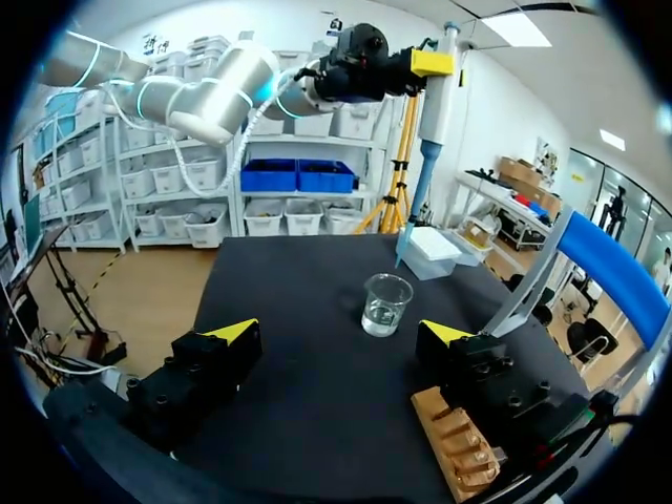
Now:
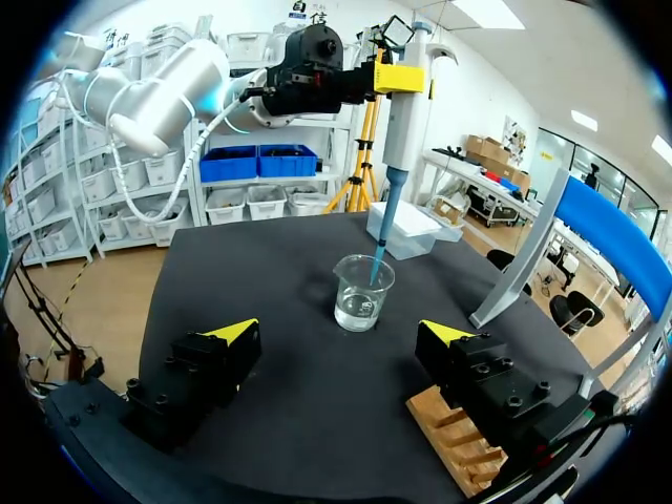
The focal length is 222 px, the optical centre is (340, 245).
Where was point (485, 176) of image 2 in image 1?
[515, 200]
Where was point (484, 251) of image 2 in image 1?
[507, 275]
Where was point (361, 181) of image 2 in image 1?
[396, 200]
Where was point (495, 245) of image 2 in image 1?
[520, 268]
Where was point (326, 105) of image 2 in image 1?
moved
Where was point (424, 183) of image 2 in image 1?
[457, 204]
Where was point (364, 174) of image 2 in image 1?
[399, 194]
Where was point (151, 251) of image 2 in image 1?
[187, 250]
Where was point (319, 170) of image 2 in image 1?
[356, 188]
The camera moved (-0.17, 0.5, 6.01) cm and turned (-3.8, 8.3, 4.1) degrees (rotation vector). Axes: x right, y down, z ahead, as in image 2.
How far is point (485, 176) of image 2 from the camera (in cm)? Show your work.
Match in image 1: (515, 200)
Lens distortion: too large to triangulate
Depth by eye ≈ 168.9 cm
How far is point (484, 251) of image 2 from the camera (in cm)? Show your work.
Match in image 1: (507, 275)
Lens distortion: too large to triangulate
Depth by eye ≈ 209.2 cm
